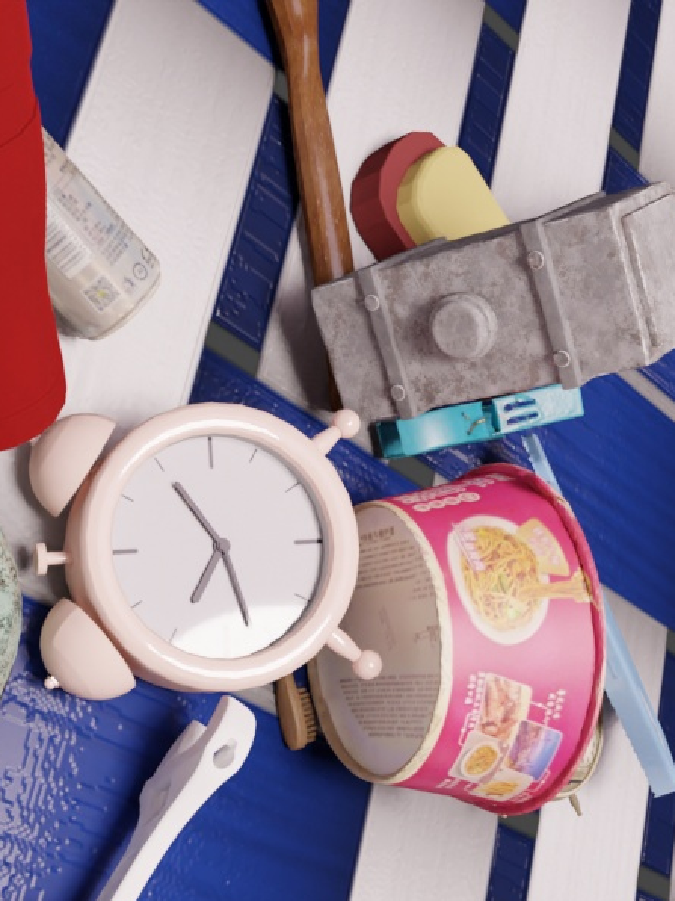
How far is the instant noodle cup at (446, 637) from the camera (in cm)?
69.0
